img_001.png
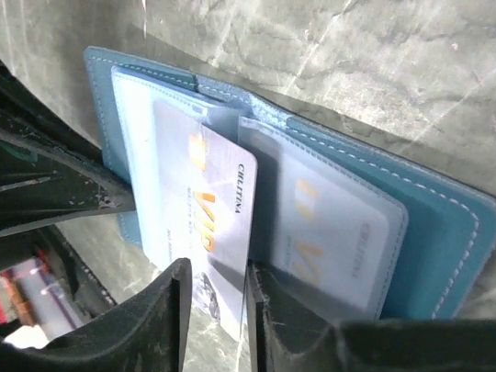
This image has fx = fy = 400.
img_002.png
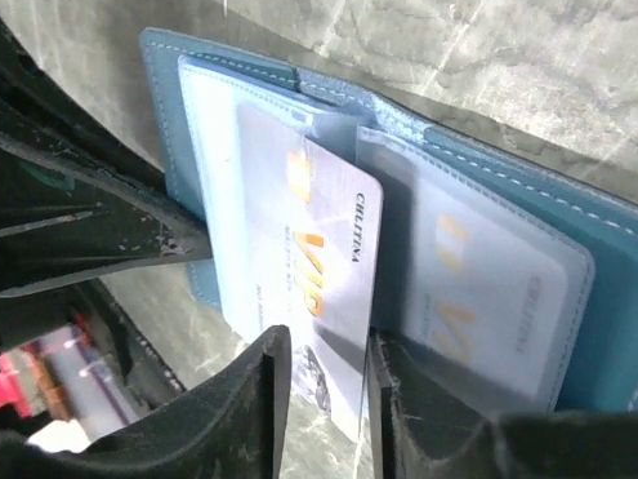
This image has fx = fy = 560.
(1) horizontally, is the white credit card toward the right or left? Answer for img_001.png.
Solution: right
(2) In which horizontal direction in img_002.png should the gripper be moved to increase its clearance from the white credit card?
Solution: left
